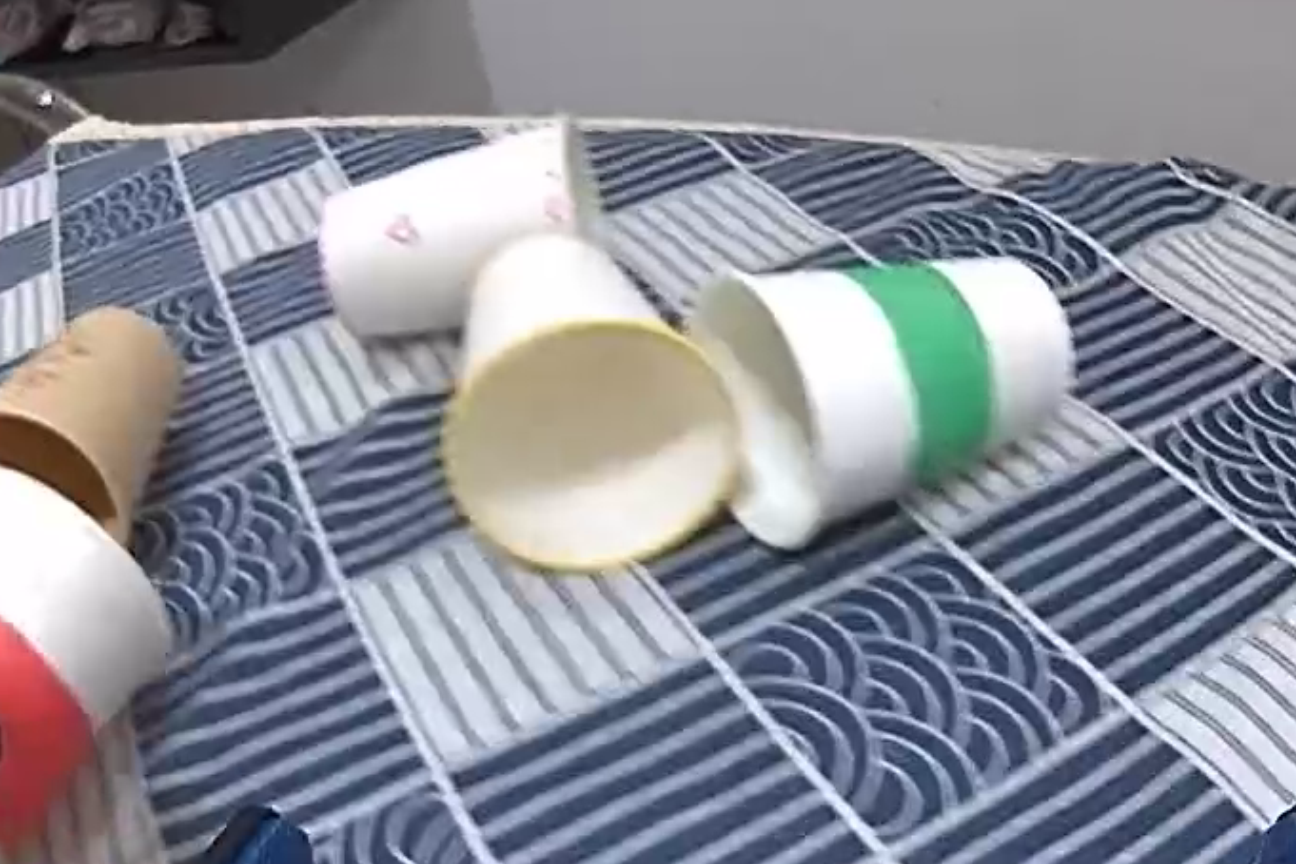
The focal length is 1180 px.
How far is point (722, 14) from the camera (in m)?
1.07
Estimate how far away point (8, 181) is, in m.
0.58
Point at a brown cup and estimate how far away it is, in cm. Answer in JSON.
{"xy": [82, 419], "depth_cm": 29.5}
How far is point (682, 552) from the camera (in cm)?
32.2
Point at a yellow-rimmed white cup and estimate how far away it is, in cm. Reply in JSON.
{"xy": [589, 446], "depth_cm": 31.6}
